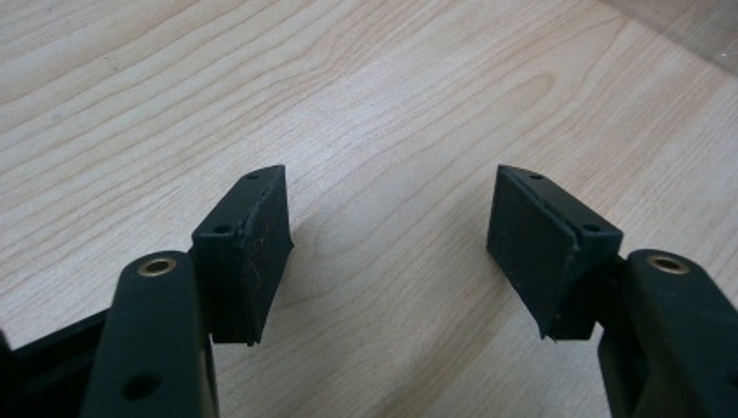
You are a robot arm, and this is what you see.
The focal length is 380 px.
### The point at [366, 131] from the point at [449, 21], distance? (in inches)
Just about 2.4 in.

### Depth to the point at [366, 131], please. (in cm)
It's roughly 12.4 cm from the lens.

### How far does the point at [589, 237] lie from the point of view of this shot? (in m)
0.065 m from the camera.

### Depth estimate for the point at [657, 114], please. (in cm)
About 13.0 cm.

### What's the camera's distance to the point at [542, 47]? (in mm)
142 mm from the camera.

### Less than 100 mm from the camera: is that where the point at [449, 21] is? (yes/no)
no

